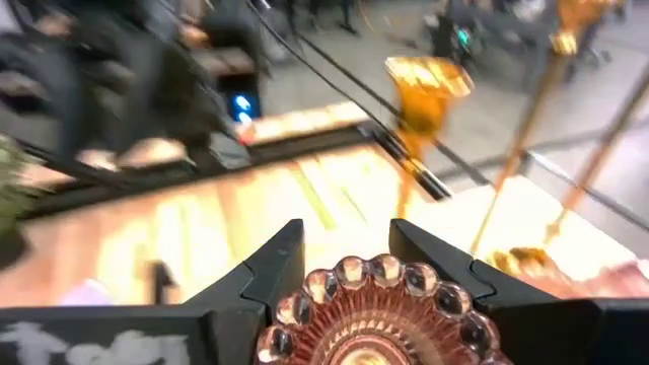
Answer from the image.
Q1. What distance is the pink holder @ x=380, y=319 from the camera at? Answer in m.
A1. 0.068 m.

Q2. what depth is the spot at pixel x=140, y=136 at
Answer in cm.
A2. 18.7 cm.

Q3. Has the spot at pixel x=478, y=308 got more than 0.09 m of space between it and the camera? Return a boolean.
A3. False

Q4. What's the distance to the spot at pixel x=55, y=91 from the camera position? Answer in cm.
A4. 18.7 cm.

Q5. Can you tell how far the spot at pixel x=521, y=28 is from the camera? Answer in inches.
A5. 117.3 in.

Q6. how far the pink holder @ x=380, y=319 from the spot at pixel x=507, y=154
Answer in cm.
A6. 248.6 cm.

